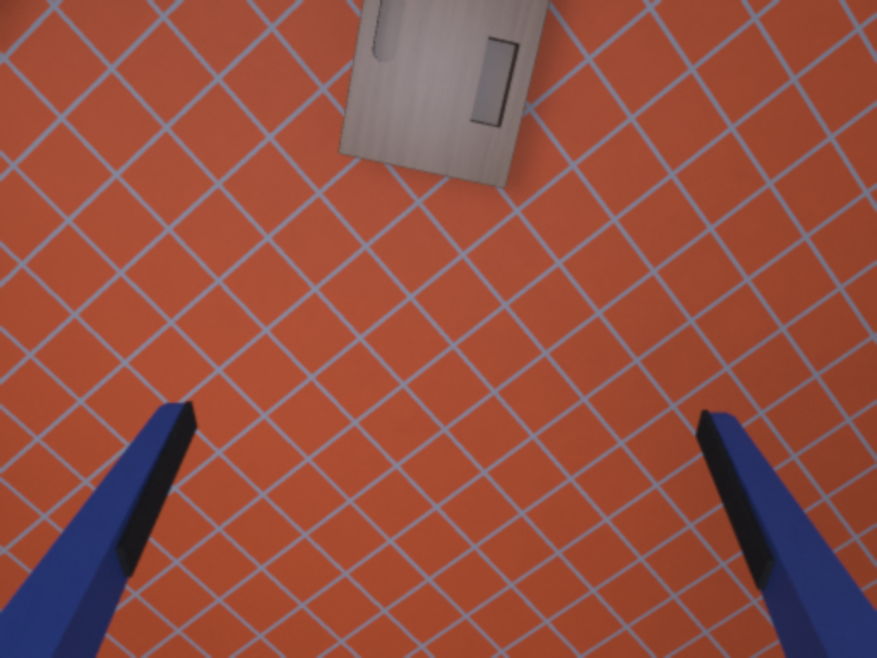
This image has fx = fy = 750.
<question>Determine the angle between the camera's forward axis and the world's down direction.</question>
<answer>19 degrees.</answer>
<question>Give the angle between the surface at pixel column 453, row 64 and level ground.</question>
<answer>0 degrees.</answer>
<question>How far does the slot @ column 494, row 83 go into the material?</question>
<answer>1.7 cm.</answer>
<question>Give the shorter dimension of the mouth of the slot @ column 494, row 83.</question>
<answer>1.3 cm.</answer>
